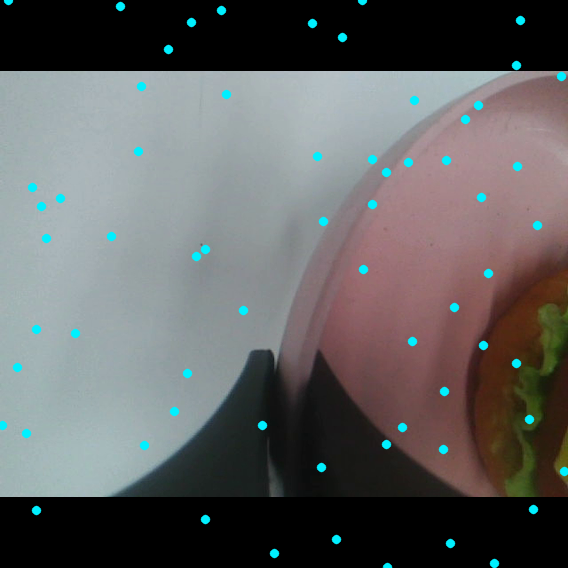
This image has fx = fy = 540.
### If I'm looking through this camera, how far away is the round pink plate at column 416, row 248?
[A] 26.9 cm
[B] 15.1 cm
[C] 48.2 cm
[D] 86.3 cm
B

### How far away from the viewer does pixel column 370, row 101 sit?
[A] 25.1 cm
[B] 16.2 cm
A

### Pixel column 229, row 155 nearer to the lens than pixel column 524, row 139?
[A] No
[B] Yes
A

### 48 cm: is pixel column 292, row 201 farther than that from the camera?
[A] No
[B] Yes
A

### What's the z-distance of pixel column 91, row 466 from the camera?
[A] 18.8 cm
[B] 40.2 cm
A

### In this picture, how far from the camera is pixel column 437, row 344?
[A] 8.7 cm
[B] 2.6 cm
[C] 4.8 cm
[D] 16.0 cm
D

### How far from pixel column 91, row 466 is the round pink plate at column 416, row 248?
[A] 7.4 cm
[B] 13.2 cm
B

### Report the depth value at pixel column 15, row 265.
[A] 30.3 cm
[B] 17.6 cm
B

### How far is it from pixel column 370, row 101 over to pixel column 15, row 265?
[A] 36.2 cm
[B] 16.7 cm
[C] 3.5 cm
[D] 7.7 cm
B

